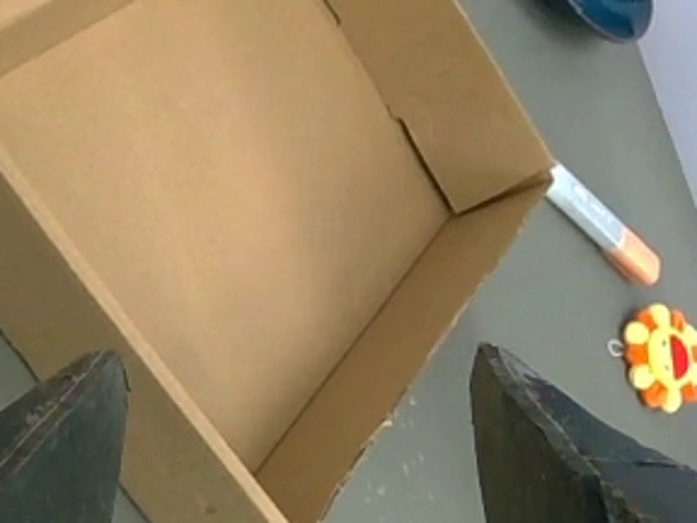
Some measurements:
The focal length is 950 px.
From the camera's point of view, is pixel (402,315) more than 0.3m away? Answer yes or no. yes
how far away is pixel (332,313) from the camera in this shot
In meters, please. 0.426m
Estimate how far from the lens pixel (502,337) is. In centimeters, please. 51.8cm
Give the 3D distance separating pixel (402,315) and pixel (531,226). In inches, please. 6.6in
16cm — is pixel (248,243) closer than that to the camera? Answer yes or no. no
